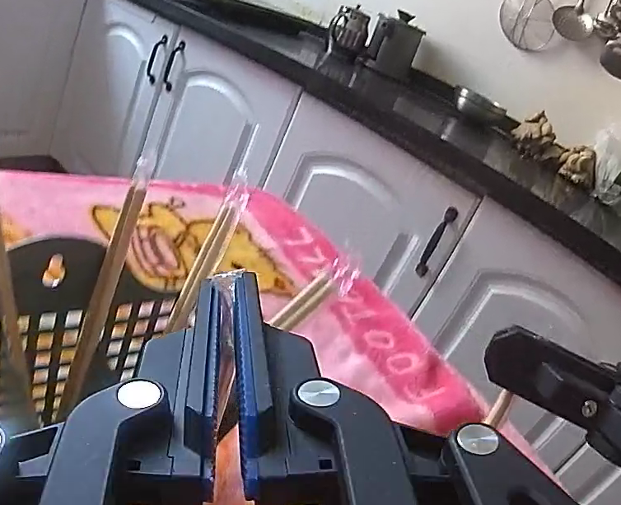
Which is at less depth: the spot at (x=383, y=174) or the spot at (x=454, y=374)? the spot at (x=454, y=374)
Please determine how far apart the spot at (x=383, y=174) and the spot at (x=278, y=180) are. 0.226 meters
How far away does the spot at (x=107, y=434) sit from the point where this was shot? 0.069 meters
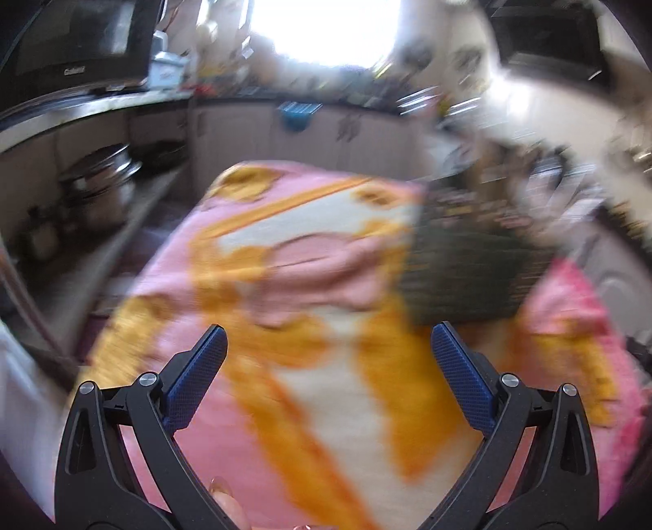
Which is at less depth: the spot at (x=226, y=215) or the spot at (x=434, y=269)? the spot at (x=434, y=269)
Please determine how far apart the spot at (x=226, y=215) and the spot at (x=432, y=387) are. 0.340 meters
How far away does the spot at (x=268, y=365) sit from the point where this was shot? 0.177 meters
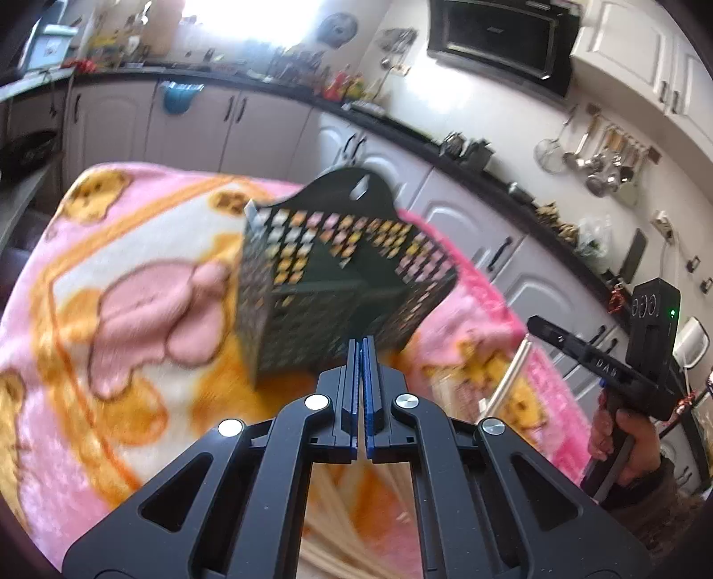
Which is at less depth: the spot at (x=488, y=314) or the spot at (x=476, y=147)? the spot at (x=488, y=314)
Please determine how far apart the spot at (x=488, y=314) and the spot at (x=476, y=147) are. 0.983 meters
How far away does the spot at (x=314, y=236) sit from the point where this was shot? 0.217 meters
